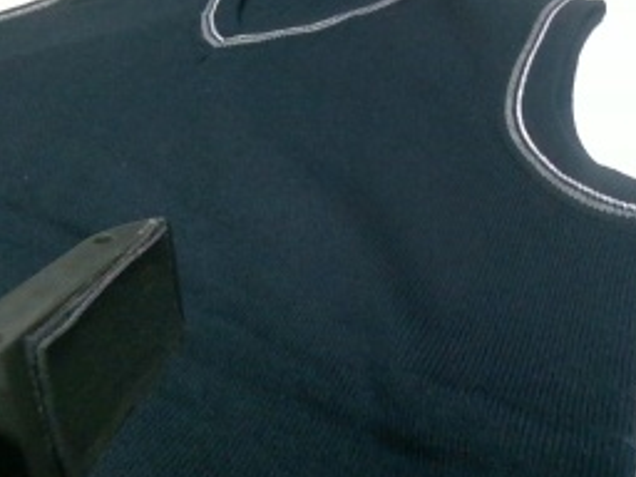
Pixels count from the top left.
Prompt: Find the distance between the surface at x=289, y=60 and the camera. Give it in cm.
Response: roughly 30.6 cm

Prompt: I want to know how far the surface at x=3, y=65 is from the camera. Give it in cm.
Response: roughly 34.9 cm

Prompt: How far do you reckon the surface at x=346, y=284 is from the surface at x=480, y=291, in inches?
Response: roughly 1.7 in

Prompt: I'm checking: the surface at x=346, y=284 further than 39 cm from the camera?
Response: nope

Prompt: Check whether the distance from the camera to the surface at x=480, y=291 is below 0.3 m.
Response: yep

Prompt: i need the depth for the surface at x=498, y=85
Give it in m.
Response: roughly 0.259 m

